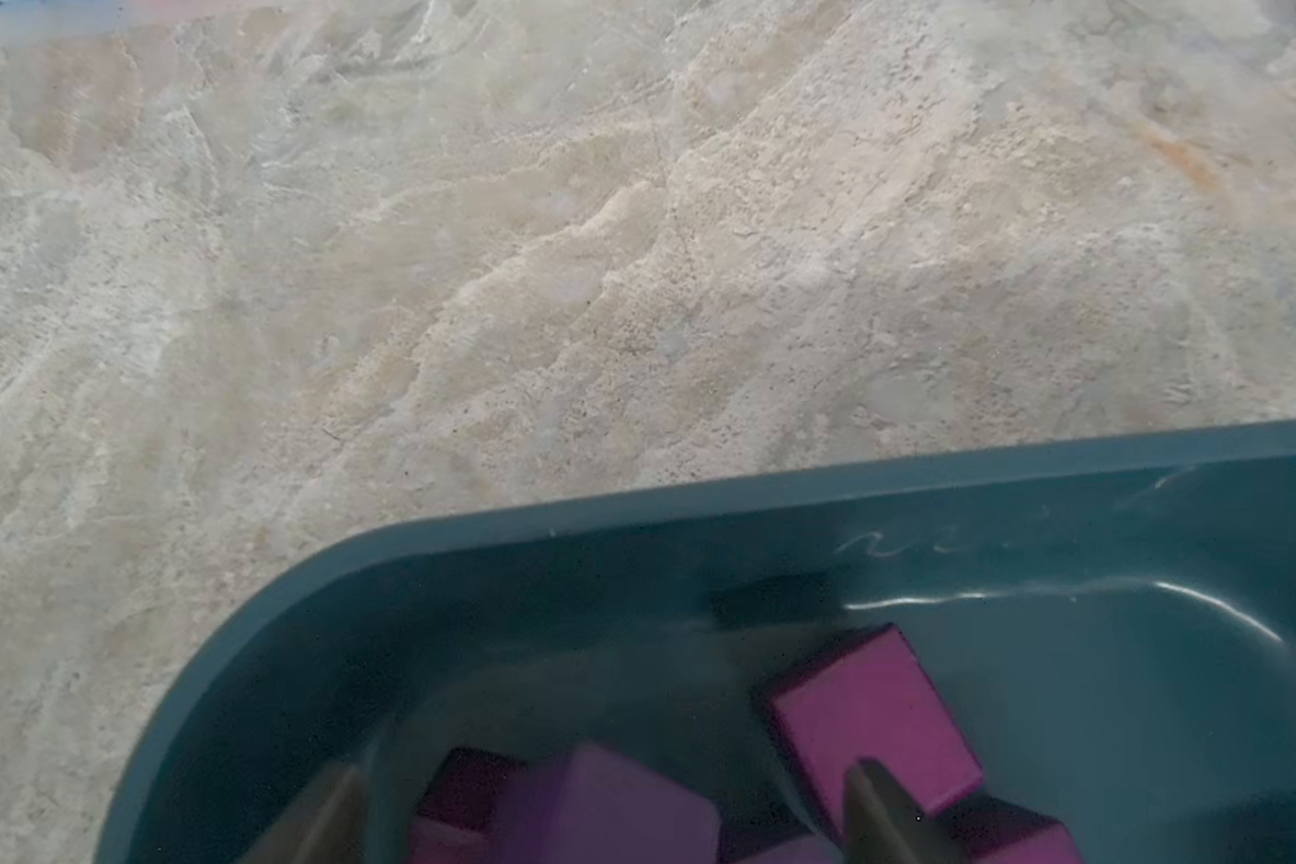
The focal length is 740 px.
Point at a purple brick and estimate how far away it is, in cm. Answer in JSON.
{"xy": [859, 703], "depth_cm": 13.8}
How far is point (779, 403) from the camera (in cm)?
18.9
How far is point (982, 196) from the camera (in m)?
0.206
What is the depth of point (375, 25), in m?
0.241
